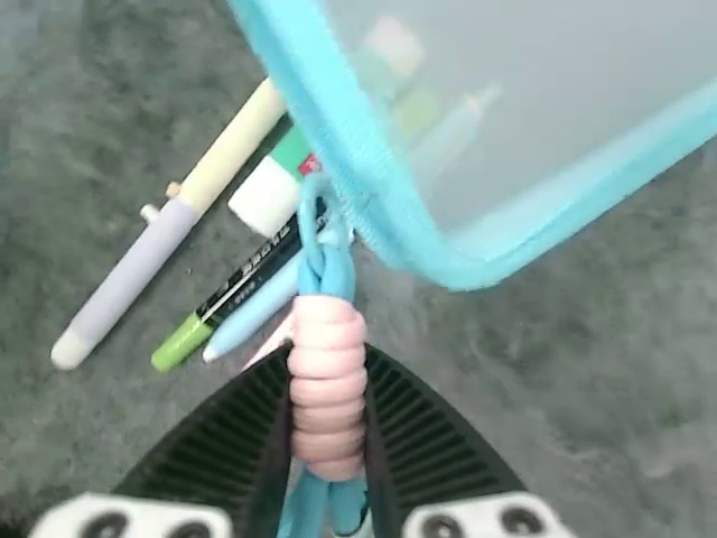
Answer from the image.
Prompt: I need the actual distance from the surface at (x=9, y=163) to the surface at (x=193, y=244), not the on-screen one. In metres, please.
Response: 0.068

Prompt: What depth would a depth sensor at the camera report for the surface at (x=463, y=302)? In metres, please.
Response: 0.196

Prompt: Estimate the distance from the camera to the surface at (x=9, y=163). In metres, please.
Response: 0.176

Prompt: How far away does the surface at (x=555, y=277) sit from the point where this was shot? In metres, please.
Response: 0.197

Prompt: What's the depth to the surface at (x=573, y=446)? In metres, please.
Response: 0.209

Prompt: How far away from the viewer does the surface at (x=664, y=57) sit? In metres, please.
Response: 0.183

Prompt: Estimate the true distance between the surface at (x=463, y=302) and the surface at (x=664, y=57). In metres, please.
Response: 0.115

